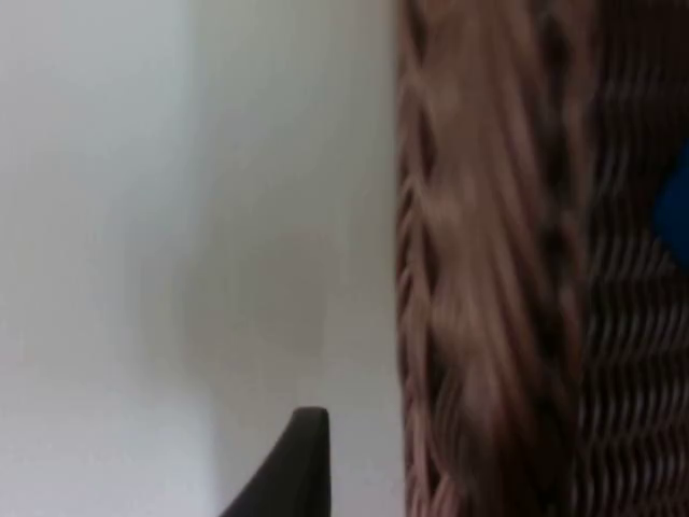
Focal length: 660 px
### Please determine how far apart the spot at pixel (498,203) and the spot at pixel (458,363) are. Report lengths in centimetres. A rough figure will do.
~4 centimetres

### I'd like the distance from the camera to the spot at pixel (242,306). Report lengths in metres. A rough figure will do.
0.15 metres from the camera.

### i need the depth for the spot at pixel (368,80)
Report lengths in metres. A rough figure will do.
About 0.17 metres from the camera.

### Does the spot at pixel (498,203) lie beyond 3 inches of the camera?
yep

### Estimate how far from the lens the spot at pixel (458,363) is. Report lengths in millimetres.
162 millimetres.

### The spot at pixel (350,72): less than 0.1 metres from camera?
nope

